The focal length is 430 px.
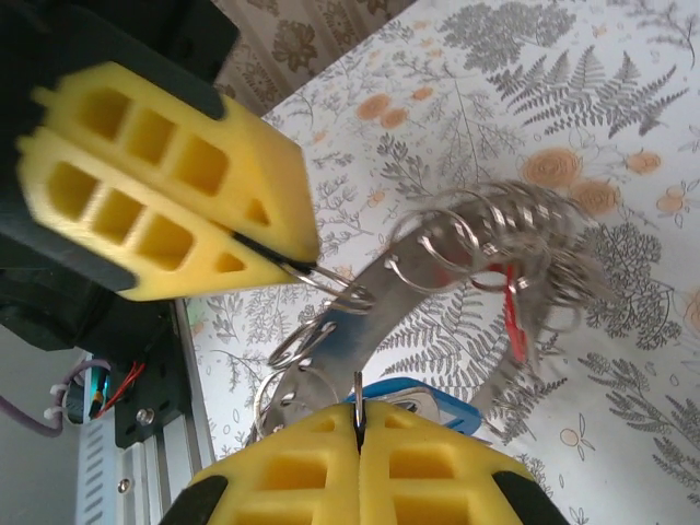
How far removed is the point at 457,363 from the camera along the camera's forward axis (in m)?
0.264

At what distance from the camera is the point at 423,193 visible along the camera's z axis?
14.06 inches

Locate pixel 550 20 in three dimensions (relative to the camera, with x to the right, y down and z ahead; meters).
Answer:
(0.191, -0.234, 0.408)

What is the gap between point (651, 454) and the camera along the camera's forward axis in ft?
0.649

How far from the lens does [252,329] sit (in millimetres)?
359

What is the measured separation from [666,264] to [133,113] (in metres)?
0.273

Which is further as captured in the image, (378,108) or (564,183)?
(378,108)

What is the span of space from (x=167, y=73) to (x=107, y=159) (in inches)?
0.88

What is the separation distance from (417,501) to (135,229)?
0.078 meters

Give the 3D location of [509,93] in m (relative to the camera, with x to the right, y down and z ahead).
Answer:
(0.139, -0.150, 0.377)

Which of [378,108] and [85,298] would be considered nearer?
[85,298]

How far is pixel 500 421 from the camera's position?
23.5cm

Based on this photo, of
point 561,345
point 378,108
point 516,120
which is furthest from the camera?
point 378,108

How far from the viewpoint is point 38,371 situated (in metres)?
0.469

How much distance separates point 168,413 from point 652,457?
31.9 centimetres

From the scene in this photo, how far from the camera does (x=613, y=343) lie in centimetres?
23.1

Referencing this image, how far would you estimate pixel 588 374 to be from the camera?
0.748ft
